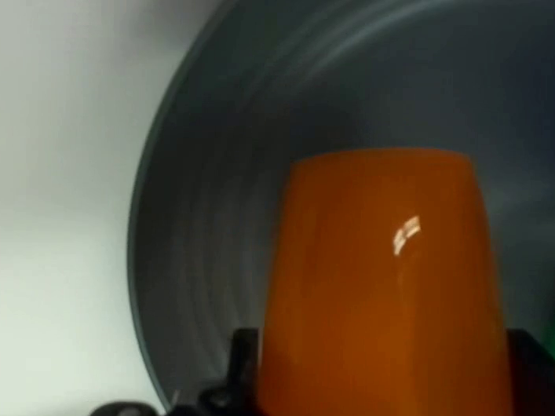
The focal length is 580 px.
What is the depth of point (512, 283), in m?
0.23
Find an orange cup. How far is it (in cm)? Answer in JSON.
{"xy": [385, 371], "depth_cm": 13.6}
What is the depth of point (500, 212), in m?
0.22
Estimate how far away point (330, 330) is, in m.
0.14
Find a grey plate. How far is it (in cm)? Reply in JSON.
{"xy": [475, 77], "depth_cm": 19.7}
